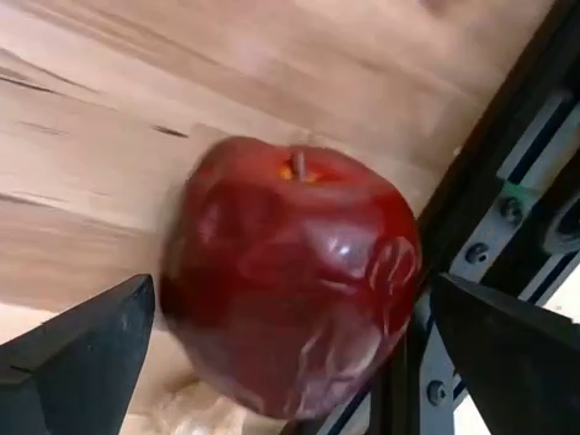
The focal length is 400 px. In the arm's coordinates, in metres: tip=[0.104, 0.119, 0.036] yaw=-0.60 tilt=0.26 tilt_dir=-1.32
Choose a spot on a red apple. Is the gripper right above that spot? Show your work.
Red apple: at (287, 274)
Going straight down, the gripper lands at: (304, 291)
Error right in the image ≈ -0.007 m
Error up in the image ≈ 0.014 m
Image right, in the arm's axes = (cos(yaw), sin(yaw)) = (cos(-0.60), sin(-0.60)) = (0.825, -0.565)
Image up, in the arm's axes = (-sin(yaw), cos(yaw)) = (0.565, 0.825)
Move = error right × image right + error up × image up = -0.007 × (0.825, -0.565) + 0.014 × (0.565, 0.825) = (0.002, 0.016) m
New position = tip + move = (0.104, 0.119) + (0.002, 0.016) = (0.106, 0.135) m
Distance to move = √(0.002² + 0.016²) = 0.016 m
Lined up (within 0.02 m)? 0.016 < 0.02, so yes
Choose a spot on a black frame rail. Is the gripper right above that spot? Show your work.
Black frame rail: at (503, 185)
Going straight down, the gripper lands at: (304, 291)
Error right in the image ≈ 0.083 m
Error up in the image ≈ 0.011 m
Image right, in the arm's axes = (cos(yaw), sin(yaw)) = (cos(-0.60), sin(-0.60)) = (0.825, -0.565)
Image up, in the arm's axes = (-sin(yaw), cos(yaw)) = (0.565, 0.825)
Move = error right × image right + error up × image up = 0.083 × (0.825, -0.565) + 0.011 × (0.565, 0.825) = (0.075, -0.038) m
New position = tip + move = (0.104, 0.119) + (0.075, -0.038) = (0.179, 0.081) m
Distance to move = √(0.075² + (-0.038)²) = 0.084 m
Lined up (within 0.02 m)? 0.084 ≥ 0.02, so no
